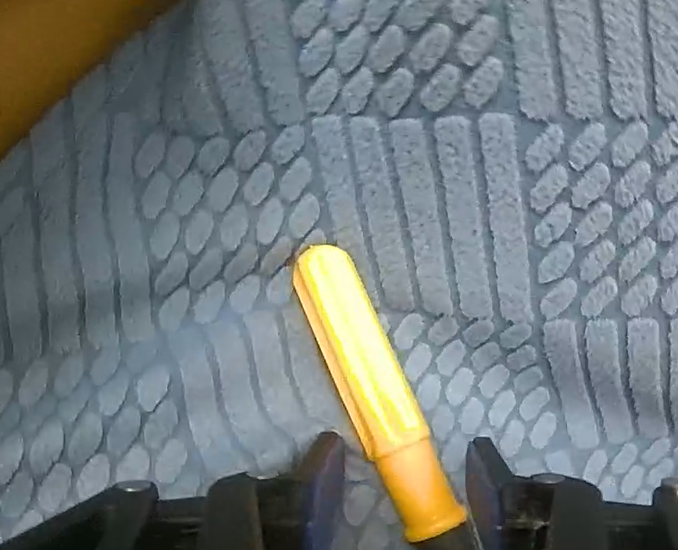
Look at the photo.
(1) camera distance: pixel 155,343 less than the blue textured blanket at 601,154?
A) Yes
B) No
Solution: B)
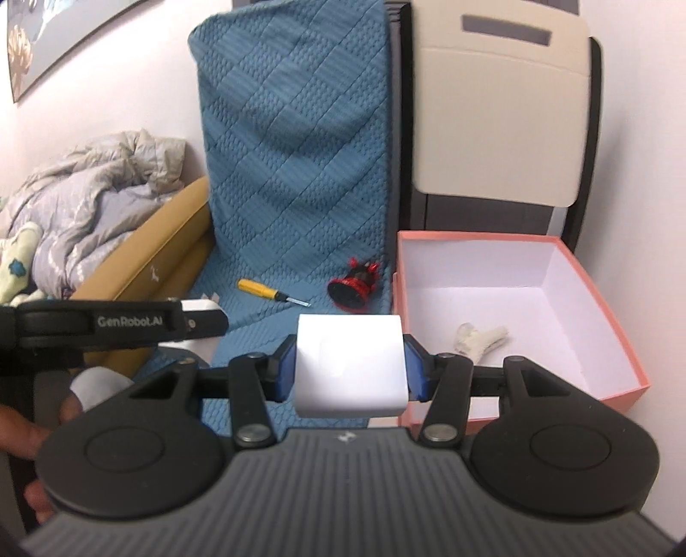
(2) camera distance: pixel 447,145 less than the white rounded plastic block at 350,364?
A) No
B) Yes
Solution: A)
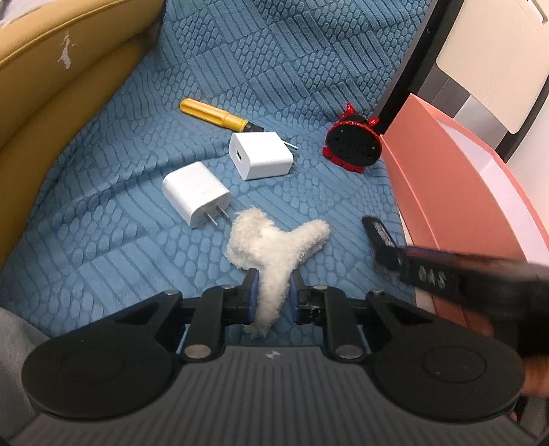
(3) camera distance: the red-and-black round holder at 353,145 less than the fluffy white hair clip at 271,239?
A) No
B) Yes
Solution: A)
